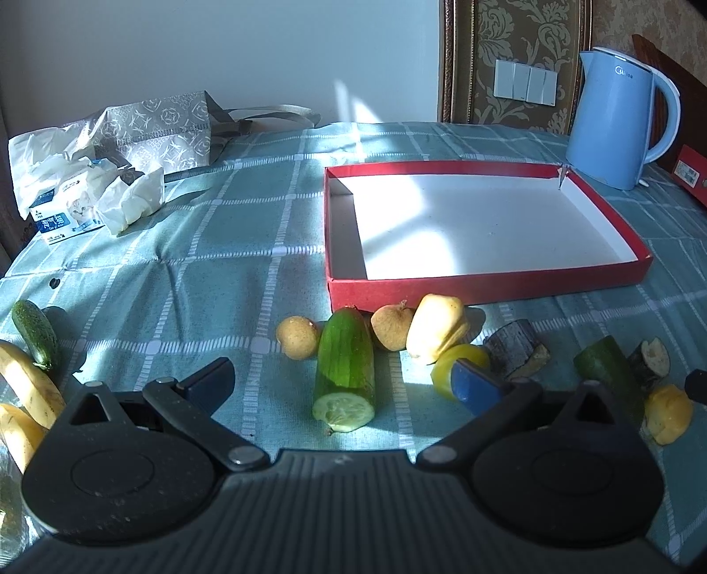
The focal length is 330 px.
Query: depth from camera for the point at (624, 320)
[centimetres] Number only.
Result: 20.6
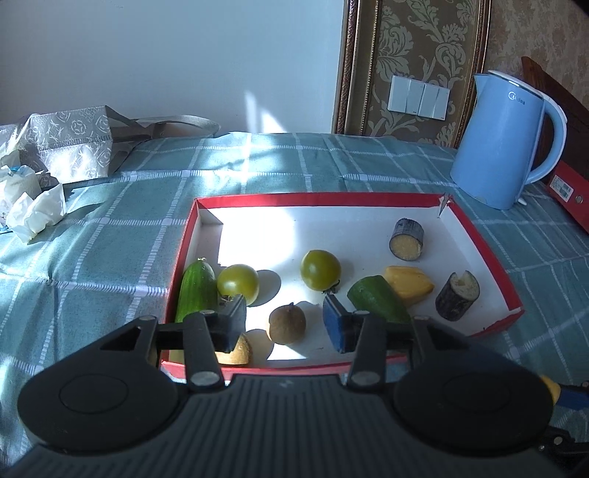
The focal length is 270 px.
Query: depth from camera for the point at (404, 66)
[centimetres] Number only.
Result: 50.5
